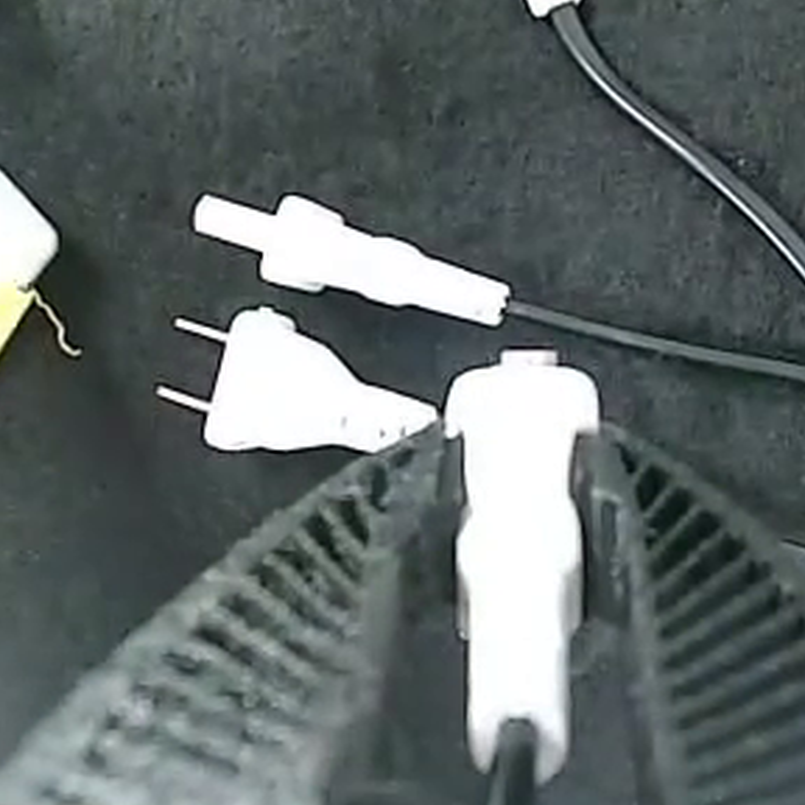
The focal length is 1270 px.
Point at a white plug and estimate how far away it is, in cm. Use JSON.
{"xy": [518, 549], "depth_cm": 11.9}
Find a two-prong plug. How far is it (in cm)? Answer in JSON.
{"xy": [294, 403], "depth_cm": 20.8}
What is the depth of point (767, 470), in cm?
20.7
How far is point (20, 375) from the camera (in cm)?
23.1
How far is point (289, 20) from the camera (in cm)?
22.7
